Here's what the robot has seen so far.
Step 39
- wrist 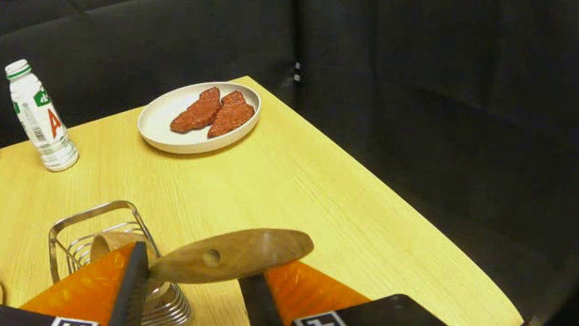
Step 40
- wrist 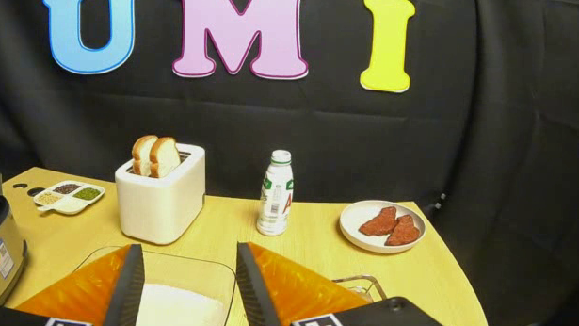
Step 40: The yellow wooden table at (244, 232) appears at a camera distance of 640 mm.
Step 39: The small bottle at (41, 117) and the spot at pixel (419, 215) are 521 mm apart.
